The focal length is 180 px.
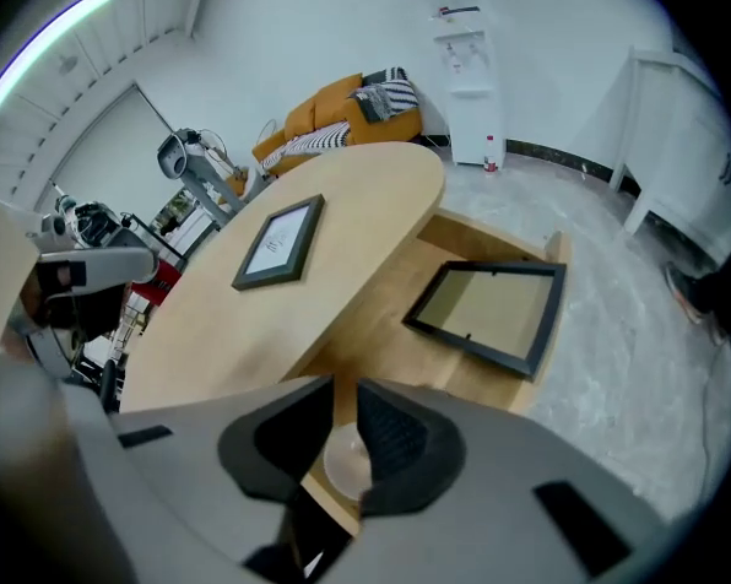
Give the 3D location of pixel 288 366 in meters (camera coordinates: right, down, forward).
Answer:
(-0.062, 0.061, 0.138)

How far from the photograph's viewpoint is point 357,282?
160 millimetres

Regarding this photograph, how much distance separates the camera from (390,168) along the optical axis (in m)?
0.258

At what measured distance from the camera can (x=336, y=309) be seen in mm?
153

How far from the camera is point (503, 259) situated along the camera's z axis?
21.2 centimetres

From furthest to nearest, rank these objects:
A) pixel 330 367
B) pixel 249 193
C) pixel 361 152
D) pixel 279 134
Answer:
pixel 249 193 > pixel 279 134 > pixel 361 152 > pixel 330 367

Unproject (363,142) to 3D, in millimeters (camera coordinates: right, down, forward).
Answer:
(5, -846, 886)

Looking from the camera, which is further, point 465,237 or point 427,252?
point 427,252

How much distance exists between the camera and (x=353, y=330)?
10.16 inches

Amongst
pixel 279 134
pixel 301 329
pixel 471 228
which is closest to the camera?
pixel 301 329

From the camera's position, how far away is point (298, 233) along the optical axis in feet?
0.701

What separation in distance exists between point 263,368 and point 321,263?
0.118 m

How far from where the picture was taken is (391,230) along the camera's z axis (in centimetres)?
18.3

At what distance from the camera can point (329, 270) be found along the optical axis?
7.09 inches

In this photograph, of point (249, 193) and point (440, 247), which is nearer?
point (440, 247)

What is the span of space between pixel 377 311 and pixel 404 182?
18.0cm

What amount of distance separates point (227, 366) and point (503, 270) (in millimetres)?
316

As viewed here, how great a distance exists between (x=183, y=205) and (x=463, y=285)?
3.473m

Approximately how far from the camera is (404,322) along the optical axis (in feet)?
0.786

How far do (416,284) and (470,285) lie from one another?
77 mm

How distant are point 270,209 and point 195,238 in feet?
9.714

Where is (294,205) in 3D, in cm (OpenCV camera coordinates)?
(-11.1, -13.8, 26.6)

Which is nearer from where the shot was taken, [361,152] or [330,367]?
[330,367]
